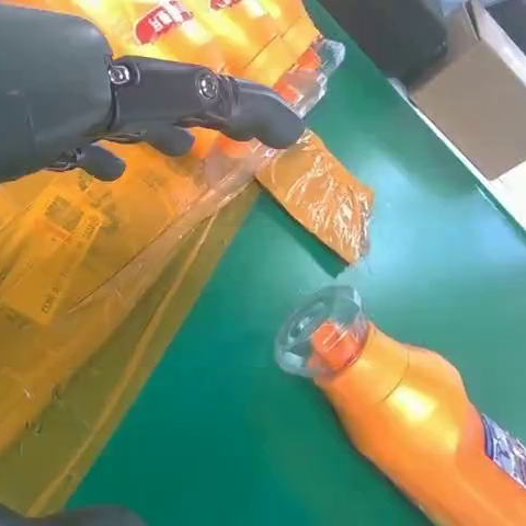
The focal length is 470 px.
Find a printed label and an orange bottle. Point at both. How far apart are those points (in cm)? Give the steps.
Printed label: at (514, 459), depth ≈ 25.8 cm
Orange bottle: at (459, 466), depth ≈ 24.5 cm
Difference across the image ≈ 3.8 cm
Depth difference = 25.8 − 24.5 = 1.3 cm
Distance = √(difference across the image² + depth difference²) = √(3.8² + 1.3²) = 4.0 cm
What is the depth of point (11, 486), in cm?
17.8
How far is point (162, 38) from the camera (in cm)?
26.0
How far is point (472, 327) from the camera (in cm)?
47.7
